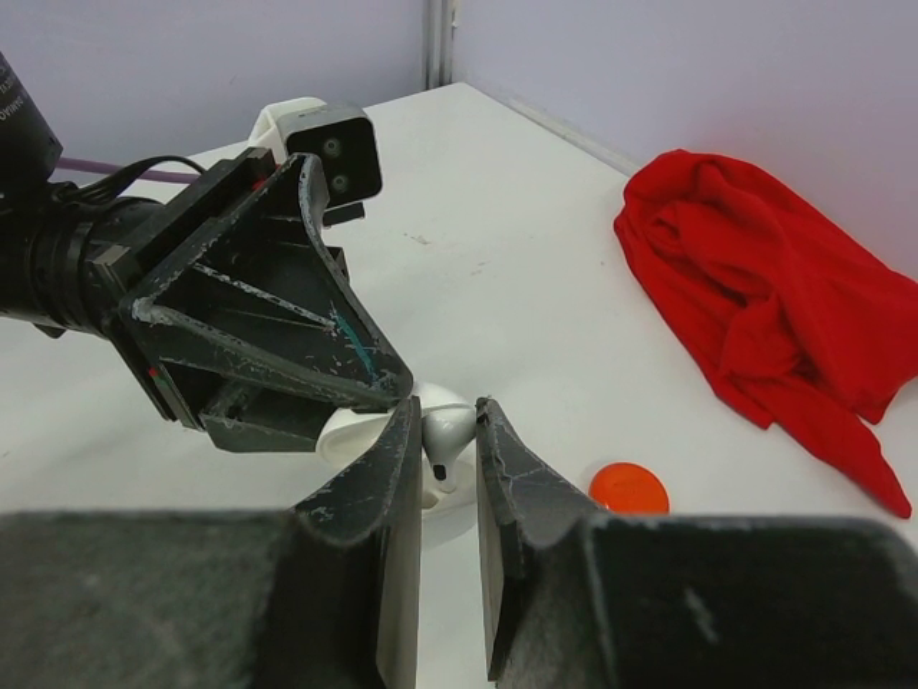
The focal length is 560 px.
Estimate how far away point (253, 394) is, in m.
0.191
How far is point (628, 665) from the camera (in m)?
0.031
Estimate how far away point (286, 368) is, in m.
0.157
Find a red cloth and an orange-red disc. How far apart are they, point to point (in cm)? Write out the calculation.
Red cloth: pixel (798, 326), depth ≈ 39.6 cm
Orange-red disc: pixel (623, 487), depth ≈ 34.3 cm
Offset across the image ≈ 17.3 cm
Depth offset = 39.6 - 34.3 = 5.3 cm
Distance = √(offset across the image² + depth offset²) = √(17.3² + 5.3²) = 18.1 cm
